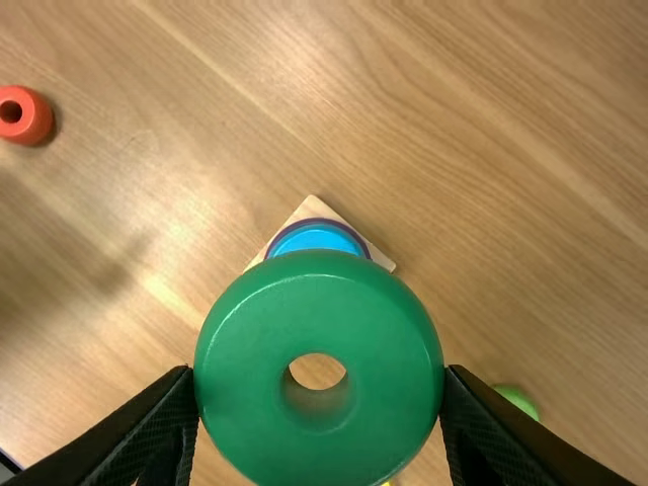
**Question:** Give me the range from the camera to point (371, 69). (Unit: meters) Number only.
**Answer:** 0.308

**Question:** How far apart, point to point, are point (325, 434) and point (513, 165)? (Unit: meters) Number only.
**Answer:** 0.292

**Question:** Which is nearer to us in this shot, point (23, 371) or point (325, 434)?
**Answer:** point (325, 434)

